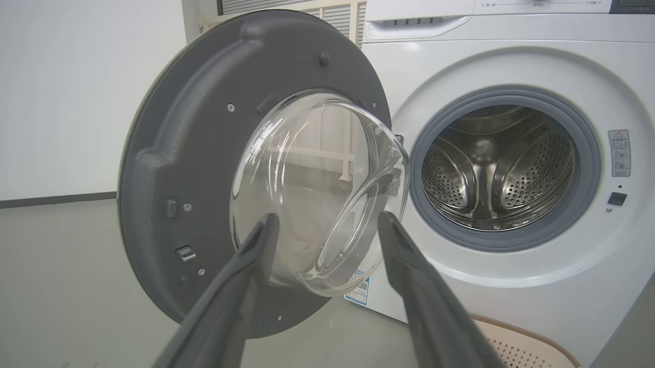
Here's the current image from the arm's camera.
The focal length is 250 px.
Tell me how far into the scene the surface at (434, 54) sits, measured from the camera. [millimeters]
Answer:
482
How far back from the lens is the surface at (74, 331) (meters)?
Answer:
0.659
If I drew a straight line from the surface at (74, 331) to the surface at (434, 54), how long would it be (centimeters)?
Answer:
117.0
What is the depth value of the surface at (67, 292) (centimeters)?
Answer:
78.7
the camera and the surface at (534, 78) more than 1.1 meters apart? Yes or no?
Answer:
No.
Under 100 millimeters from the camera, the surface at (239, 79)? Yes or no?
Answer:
No.
